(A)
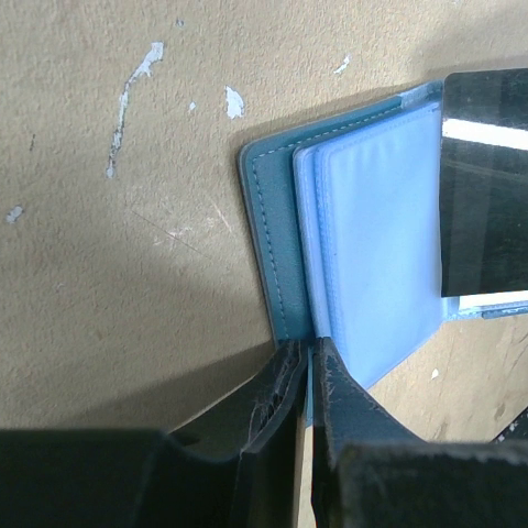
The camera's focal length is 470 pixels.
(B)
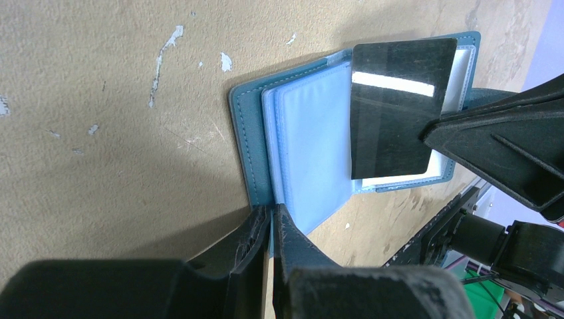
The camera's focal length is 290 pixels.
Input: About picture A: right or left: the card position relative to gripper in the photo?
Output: right
